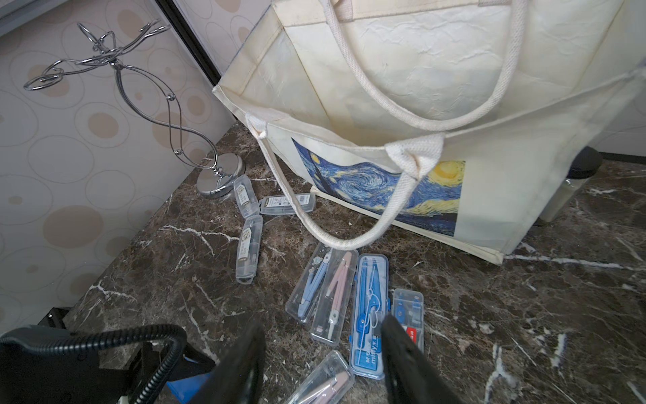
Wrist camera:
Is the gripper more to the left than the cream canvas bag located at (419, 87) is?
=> Yes
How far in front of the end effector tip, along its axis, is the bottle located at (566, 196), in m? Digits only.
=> 0.204
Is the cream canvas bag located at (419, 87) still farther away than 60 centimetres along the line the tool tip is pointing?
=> No
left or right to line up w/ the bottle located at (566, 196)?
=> right
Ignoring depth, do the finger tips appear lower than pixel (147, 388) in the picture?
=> No
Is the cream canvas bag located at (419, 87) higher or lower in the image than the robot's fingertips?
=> Higher
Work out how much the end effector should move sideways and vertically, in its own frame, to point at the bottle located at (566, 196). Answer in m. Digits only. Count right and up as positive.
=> (0.316, -0.038)
